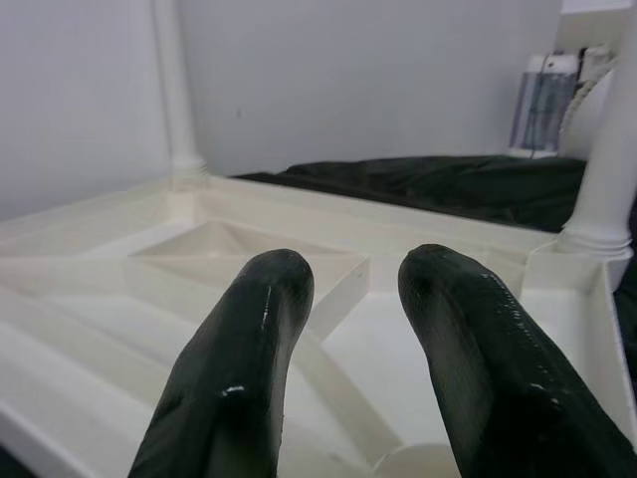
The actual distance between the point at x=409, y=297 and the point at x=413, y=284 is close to 0.4 centimeters.
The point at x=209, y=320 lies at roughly 6.9 centimeters from the camera.
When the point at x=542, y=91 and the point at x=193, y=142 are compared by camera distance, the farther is the point at x=542, y=91.
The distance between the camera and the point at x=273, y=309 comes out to 7.0 centimeters.
